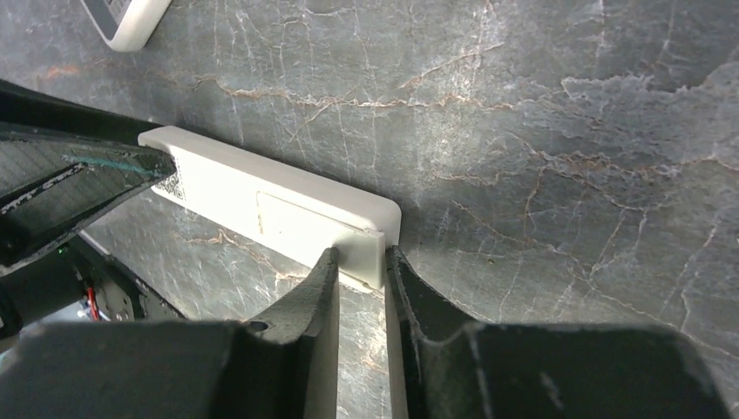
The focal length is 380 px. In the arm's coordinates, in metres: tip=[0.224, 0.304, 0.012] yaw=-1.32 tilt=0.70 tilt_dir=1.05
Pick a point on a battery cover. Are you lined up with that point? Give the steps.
Battery cover: pixel (296, 218)
Where the gripper would land, going straight down: (363, 253)
Gap right in the picture ≈ -0.028 m
Gap up in the picture ≈ 0.010 m
Picture right, in the arm's axes = (cos(yaw), sin(yaw)) = (cos(-1.32), sin(-1.32)) = (0.248, -0.969)
Picture up, in the arm's axes = (-sin(yaw), cos(yaw)) = (0.969, 0.248)
Move = gap right · picture right + gap up · picture up = -0.028 · (0.248, -0.969) + 0.010 · (0.969, 0.248) = (0.003, 0.030) m
Goal = tip + move = (0.224, 0.304) + (0.003, 0.030) = (0.227, 0.334) m
Distance to move = √(0.003² + 0.030²) = 0.030 m
Lined up (within 0.02 m)? 0.030 ≥ 0.02, so no
